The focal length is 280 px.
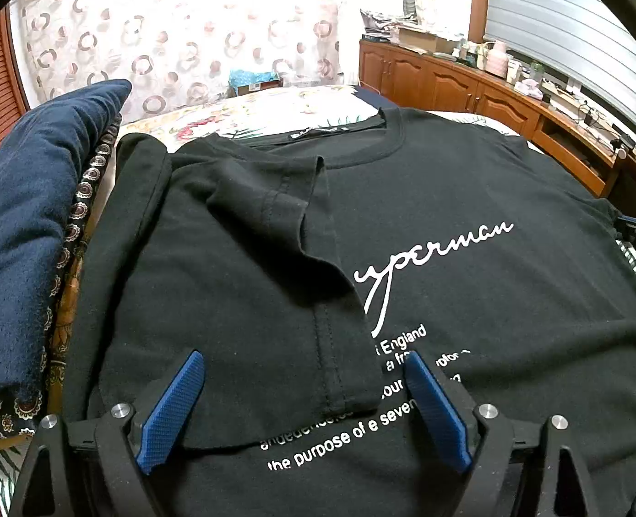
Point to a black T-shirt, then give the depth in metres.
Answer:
[470,292], 0.135 metres

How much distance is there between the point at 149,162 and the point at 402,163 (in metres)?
0.191

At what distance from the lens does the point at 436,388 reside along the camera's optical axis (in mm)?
82

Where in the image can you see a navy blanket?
[13,246]

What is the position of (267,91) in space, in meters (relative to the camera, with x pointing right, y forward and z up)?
(-0.231, 1.189, 0.815)

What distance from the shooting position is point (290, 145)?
0.228m

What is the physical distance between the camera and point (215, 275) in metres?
0.133

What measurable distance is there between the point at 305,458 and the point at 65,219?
0.510ft

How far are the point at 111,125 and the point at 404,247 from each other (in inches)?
9.74

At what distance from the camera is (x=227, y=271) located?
0.442 feet

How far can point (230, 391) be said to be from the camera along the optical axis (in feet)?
0.320

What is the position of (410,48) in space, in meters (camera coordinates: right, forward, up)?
(0.587, 1.342, 1.318)

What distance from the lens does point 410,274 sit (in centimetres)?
14.1

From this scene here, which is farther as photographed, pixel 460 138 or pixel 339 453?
pixel 460 138

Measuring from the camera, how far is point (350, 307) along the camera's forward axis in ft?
0.395

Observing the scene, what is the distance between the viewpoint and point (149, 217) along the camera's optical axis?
147 mm

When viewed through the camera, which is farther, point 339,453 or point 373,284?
point 373,284

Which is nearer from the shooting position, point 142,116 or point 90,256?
point 90,256

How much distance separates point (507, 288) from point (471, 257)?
29 mm
